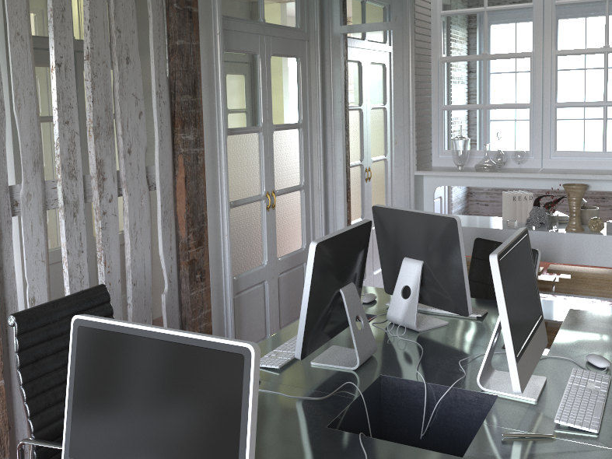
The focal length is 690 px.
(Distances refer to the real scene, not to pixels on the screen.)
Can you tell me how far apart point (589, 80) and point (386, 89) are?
6.33 ft

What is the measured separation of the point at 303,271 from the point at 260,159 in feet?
3.12

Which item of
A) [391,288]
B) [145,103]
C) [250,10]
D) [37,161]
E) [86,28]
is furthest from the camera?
[145,103]

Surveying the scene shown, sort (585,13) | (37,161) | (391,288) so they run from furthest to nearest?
(585,13)
(391,288)
(37,161)

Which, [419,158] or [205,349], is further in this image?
[419,158]

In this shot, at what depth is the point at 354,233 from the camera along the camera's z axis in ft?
8.28

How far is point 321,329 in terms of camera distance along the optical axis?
243 centimetres

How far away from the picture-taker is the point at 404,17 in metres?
4.34

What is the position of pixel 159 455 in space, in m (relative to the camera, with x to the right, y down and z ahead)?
(-0.30, 0.46, 1.43)

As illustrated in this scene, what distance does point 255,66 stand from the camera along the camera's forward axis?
4.02 metres

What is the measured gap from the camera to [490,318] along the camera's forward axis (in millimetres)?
2990

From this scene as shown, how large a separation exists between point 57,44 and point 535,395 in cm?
217

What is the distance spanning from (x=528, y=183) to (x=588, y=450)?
2.72 meters

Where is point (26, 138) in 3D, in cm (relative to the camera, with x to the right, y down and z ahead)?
(-107, -35, 260)

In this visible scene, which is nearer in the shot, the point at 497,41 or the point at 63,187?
the point at 63,187

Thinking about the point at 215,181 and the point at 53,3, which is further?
the point at 215,181

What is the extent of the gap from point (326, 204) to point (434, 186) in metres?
0.75

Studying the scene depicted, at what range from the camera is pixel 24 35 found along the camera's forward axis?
100 inches

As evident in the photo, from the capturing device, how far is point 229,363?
1355 mm

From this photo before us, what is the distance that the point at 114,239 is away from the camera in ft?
10.0

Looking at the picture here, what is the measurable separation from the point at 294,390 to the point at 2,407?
3.62ft

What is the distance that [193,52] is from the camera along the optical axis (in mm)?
3388

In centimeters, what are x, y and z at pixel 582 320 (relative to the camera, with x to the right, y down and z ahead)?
(116, 38, 294)
